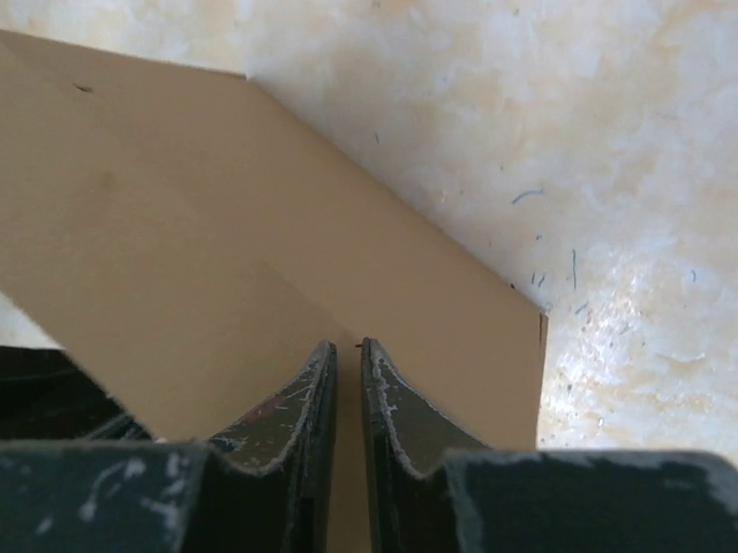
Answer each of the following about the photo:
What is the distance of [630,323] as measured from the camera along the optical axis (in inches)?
12.21

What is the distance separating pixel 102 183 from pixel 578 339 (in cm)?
28.1

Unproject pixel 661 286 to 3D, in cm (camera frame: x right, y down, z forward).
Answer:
(17.7, 0.6, 30.1)

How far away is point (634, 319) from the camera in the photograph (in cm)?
30.9

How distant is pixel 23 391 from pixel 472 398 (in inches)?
7.28

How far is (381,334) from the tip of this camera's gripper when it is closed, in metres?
0.038

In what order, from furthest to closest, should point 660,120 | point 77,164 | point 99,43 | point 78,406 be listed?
point 99,43 > point 660,120 > point 78,406 > point 77,164

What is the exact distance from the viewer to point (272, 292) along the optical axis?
0.556 feet

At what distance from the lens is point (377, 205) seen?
30.0 centimetres

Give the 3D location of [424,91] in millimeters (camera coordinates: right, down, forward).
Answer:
(36, -118, 319)

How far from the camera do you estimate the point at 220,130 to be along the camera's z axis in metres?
0.250

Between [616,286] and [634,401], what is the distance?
0.076 m

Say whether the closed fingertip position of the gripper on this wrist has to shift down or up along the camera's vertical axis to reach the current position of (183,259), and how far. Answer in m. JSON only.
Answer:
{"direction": "up", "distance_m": 0.027}

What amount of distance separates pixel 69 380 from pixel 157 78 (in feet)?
0.509

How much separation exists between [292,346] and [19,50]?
0.163m

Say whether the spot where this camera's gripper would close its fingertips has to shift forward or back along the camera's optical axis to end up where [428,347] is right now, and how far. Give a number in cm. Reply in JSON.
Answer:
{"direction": "forward", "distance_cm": 5.3}

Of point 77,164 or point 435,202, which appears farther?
point 435,202

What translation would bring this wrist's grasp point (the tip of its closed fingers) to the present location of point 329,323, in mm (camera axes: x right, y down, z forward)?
(-8, -5, 23)

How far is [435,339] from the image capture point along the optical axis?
211 millimetres

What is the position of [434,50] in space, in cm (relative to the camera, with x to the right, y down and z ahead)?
(4.1, -14.2, 31.3)

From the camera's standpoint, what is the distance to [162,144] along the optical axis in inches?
7.93

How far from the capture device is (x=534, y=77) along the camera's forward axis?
0.300 m

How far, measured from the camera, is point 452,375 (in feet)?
0.647

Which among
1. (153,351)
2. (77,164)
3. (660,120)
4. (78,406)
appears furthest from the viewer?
(660,120)

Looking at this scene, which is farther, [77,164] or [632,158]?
[632,158]

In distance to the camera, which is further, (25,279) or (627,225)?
(627,225)

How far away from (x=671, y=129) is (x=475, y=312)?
158mm
